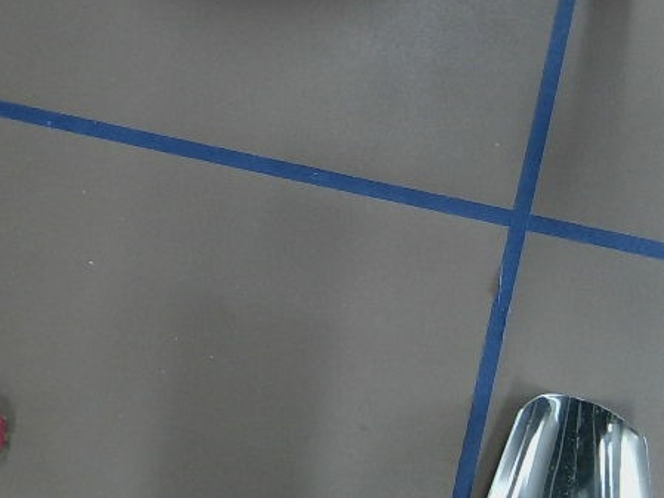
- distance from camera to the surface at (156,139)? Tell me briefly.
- Estimated at 41.7 cm.
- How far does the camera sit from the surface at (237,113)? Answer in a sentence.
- I'd say 41.8 cm.
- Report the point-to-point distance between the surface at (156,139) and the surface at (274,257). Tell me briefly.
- 10.1 cm
